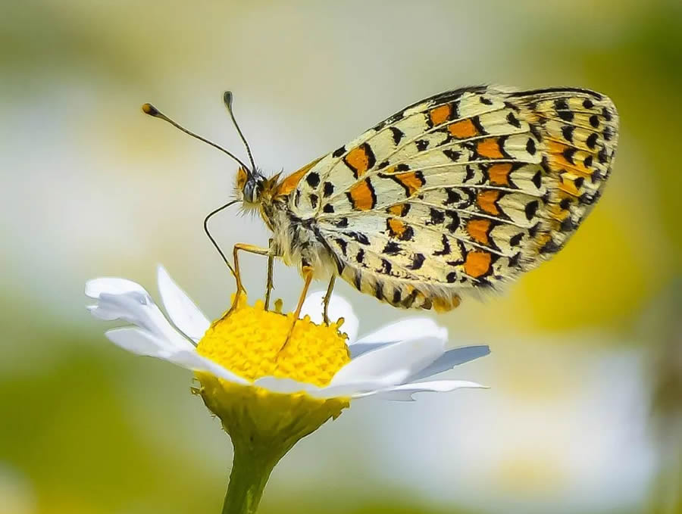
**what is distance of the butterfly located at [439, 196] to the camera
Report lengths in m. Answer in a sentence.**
In camera coordinates, the butterfly located at [439, 196] has a depth of 0.093 m.

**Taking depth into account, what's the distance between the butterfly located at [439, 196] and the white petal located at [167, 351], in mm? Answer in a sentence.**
The Euclidean distance from the butterfly located at [439, 196] to the white petal located at [167, 351] measures 25 mm.

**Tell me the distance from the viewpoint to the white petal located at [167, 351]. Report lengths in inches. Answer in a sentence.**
The distance between the lens and the white petal located at [167, 351] is 3.0 in.

